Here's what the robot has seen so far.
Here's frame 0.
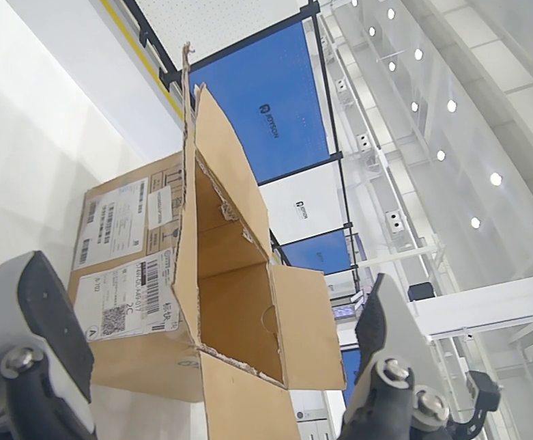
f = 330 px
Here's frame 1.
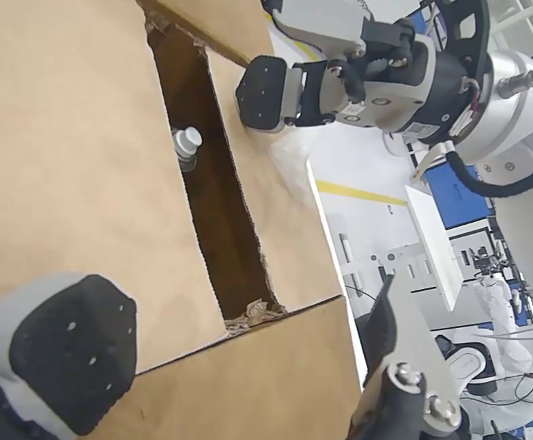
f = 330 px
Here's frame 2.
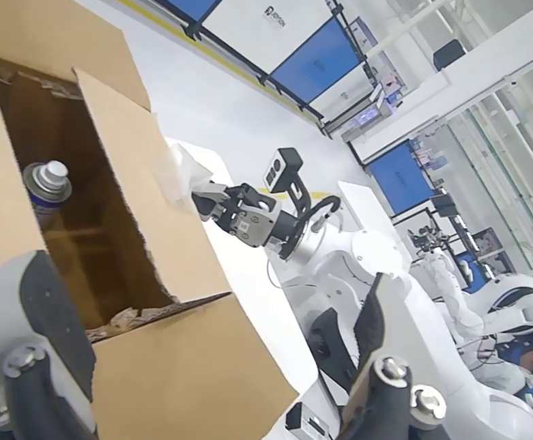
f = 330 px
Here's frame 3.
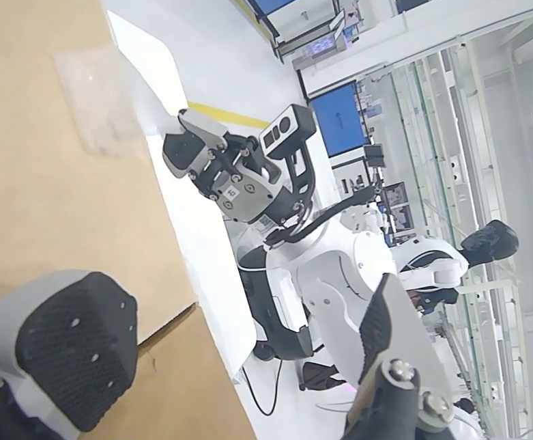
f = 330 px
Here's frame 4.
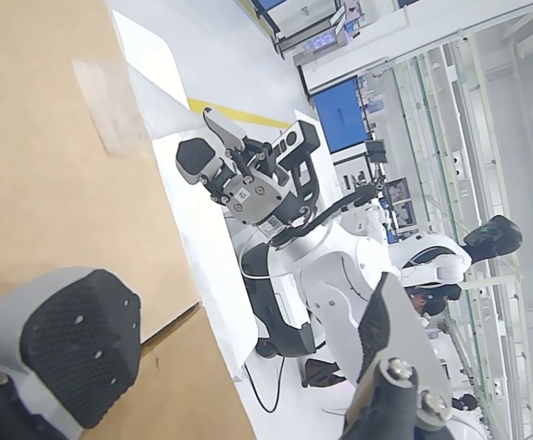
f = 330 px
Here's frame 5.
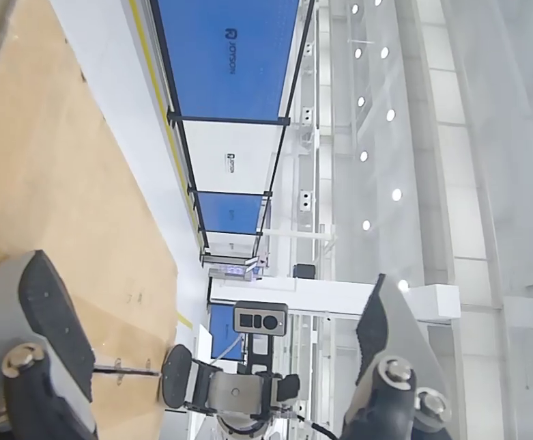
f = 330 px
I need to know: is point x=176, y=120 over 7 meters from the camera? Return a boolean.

False

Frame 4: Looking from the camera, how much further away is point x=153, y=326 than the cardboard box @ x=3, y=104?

0.04 meters

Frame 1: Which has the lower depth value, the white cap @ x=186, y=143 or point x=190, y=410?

Point x=190, y=410

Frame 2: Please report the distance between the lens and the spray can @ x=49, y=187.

0.28 meters

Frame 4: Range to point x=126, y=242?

0.15 meters

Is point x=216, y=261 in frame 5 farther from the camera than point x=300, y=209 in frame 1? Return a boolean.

True

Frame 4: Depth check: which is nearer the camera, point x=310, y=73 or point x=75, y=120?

Point x=75, y=120

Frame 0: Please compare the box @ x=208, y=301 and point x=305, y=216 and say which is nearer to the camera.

The box @ x=208, y=301

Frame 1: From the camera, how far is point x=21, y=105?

0.12 meters

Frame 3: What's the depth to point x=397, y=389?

0.08 meters

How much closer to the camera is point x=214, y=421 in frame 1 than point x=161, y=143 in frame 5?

2.96 meters

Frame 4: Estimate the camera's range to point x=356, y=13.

5.68 meters

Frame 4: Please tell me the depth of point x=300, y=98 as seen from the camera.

6.13 meters

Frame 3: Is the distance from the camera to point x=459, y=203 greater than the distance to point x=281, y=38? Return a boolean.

True

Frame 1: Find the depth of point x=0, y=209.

0.10 meters

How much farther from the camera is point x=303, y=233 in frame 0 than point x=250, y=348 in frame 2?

4.32 meters

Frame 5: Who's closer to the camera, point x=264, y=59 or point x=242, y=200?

Point x=264, y=59

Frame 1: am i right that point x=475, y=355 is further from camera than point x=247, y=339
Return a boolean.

True

